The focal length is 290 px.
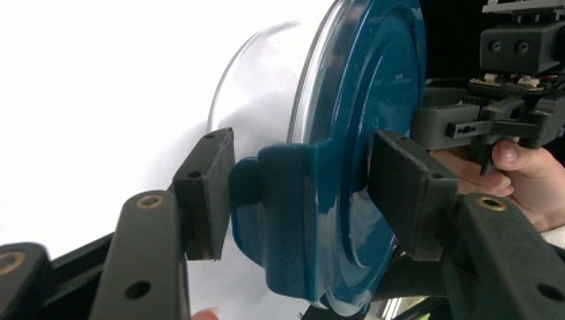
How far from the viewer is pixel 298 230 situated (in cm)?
9.5

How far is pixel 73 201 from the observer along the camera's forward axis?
12.0 cm

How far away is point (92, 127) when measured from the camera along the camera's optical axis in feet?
0.44

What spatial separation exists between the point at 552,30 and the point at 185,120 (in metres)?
0.23

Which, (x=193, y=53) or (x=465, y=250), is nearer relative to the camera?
(x=465, y=250)

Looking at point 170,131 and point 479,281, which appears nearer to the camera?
point 479,281

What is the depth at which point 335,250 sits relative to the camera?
0.11 metres

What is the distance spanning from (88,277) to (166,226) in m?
0.02

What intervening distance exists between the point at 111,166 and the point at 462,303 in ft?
0.46

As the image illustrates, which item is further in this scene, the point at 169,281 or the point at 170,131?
the point at 170,131

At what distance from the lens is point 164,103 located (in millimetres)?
163

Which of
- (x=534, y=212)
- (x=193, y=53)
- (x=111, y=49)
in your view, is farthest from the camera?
(x=534, y=212)

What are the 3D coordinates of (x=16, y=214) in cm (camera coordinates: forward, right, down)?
(10.7, -9.8, 2.0)

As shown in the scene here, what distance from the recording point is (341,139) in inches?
3.83

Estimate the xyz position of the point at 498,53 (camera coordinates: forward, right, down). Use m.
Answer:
(0.211, 0.157, -0.078)

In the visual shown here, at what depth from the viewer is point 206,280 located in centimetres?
14.7

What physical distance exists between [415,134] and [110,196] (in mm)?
157

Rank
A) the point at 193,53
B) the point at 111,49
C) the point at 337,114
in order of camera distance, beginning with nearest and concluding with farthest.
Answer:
the point at 337,114 < the point at 111,49 < the point at 193,53

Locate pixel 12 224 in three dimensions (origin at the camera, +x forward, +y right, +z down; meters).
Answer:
(0.105, -0.098, 0.024)

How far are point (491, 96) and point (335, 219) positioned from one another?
6.92 inches

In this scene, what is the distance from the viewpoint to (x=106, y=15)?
6.06 inches

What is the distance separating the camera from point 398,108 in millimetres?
160

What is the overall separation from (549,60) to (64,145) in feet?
0.92
